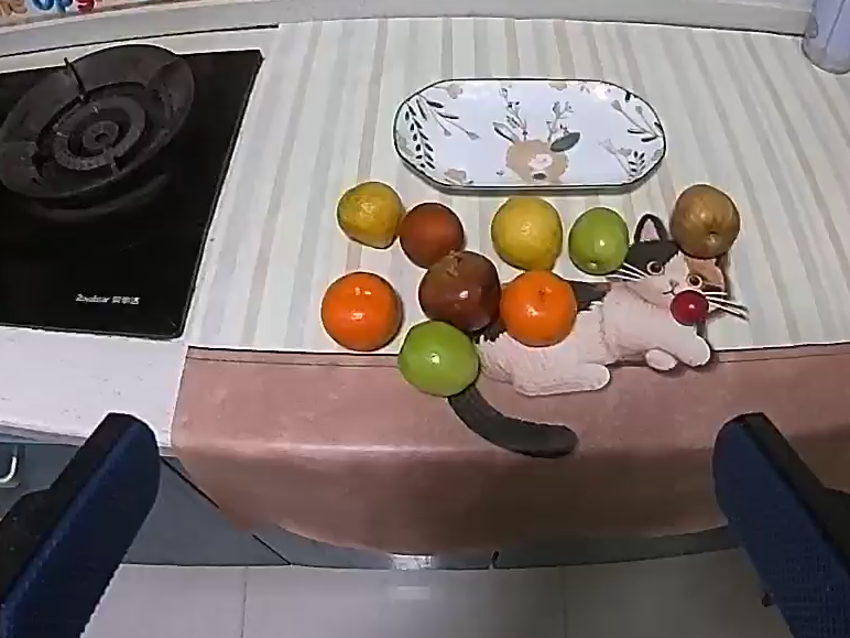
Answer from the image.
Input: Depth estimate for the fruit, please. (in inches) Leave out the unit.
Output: 21.0
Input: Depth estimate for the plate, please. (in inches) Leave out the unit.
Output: 27.7
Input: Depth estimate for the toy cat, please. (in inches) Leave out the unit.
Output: 22.4
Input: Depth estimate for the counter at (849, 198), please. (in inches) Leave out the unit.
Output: 25.7
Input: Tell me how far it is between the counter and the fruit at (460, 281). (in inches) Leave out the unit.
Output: 18.3
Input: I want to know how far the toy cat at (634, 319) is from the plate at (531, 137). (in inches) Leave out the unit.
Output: 9.1
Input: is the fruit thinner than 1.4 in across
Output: No.
